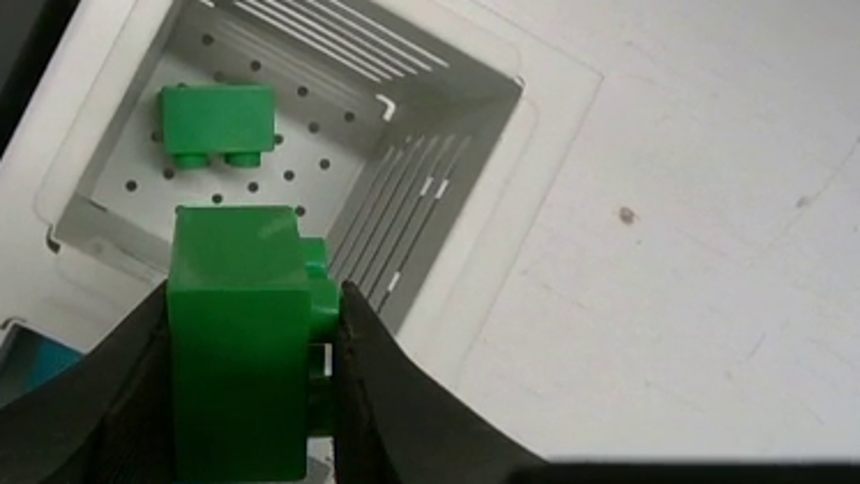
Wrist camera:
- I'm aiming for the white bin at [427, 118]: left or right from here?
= right
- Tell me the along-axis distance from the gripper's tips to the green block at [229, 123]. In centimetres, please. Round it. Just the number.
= 10
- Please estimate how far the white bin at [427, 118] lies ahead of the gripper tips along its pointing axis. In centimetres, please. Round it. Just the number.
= 10
